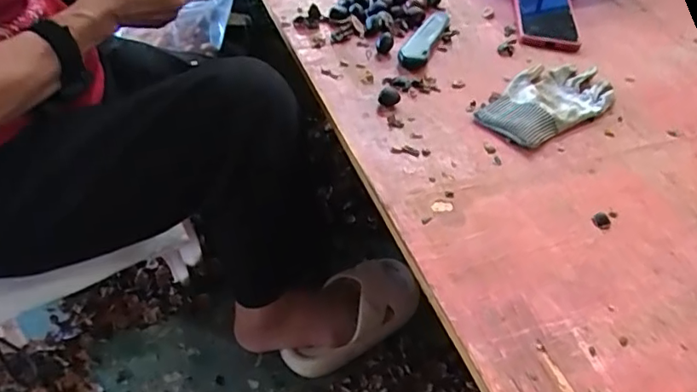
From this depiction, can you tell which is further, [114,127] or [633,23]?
[633,23]

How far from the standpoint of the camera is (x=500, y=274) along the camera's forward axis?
0.428 meters

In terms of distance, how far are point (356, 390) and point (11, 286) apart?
458 millimetres

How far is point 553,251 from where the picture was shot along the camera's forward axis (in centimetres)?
44.9

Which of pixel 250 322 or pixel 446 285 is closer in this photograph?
pixel 446 285

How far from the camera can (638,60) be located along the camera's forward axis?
708 mm

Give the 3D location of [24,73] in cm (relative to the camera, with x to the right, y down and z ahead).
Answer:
(-29.8, -11.3, 50.8)

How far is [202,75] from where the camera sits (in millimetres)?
556

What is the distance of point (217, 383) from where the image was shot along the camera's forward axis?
77.9 cm

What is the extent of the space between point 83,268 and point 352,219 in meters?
0.468

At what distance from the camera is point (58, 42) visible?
542mm

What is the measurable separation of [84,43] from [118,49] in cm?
21.9

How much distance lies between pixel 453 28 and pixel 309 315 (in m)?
0.445

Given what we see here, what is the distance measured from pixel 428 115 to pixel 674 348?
0.306 meters

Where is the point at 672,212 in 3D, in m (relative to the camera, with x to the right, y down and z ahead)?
(0.293, 0.015, 0.499)

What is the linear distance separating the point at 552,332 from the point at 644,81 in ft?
1.381

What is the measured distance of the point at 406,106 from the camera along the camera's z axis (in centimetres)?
58.3

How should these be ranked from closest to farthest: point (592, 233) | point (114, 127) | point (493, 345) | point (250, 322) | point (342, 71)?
1. point (493, 345)
2. point (592, 233)
3. point (114, 127)
4. point (342, 71)
5. point (250, 322)

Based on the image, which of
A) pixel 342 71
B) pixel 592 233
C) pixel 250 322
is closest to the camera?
pixel 592 233

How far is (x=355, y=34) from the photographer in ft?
2.237

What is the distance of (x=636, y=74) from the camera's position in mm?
674

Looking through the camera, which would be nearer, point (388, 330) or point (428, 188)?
point (428, 188)

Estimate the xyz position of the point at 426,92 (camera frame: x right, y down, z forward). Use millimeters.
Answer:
(86, -114, 610)
